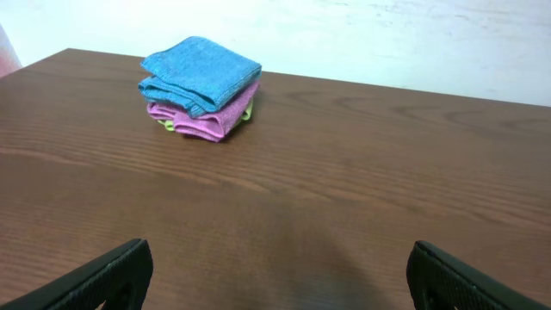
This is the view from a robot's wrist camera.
> From the wrist camera, does the cloth near column 201, row 72 show up left or right of the gripper?
A: left B: right
A
> What's the along-axis gap between the gripper tips and the cloth near column 201, row 72?
A: 20 inches B: 13 inches
B
